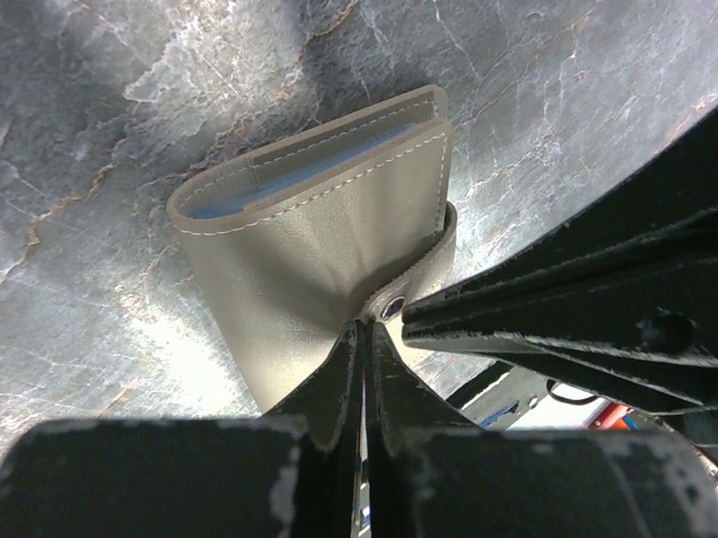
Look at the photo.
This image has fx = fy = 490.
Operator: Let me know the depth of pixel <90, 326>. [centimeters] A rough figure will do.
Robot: 12 centimeters
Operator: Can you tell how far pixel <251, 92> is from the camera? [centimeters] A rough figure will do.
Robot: 11 centimeters
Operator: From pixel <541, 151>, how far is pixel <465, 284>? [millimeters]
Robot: 86 millimeters
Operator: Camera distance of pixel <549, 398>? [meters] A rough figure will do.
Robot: 0.45 meters
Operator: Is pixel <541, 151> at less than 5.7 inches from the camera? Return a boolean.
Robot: False
